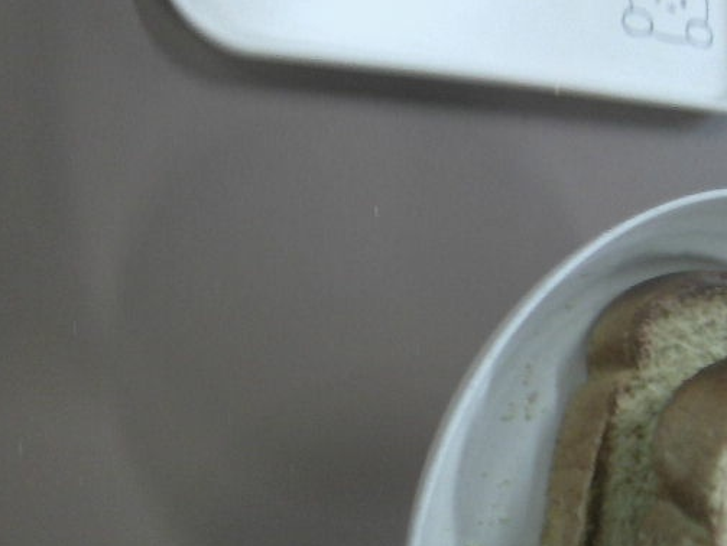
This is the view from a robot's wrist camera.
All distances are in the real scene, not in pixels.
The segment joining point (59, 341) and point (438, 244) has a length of 15 cm.
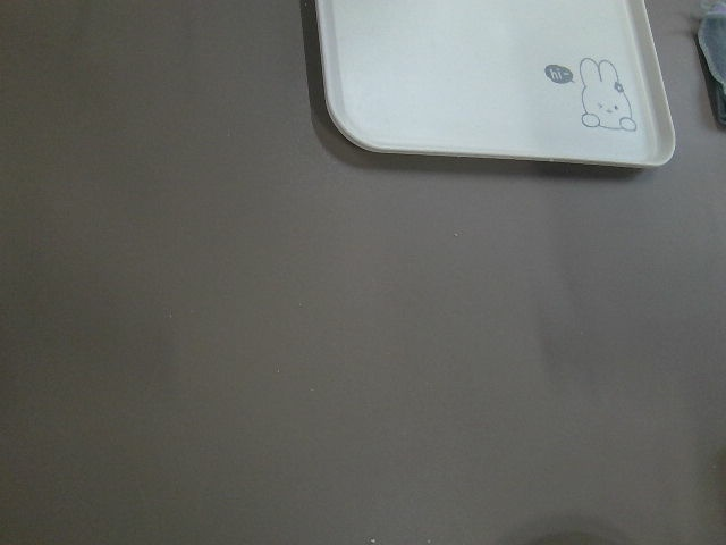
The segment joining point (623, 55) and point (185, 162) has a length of 38 cm.
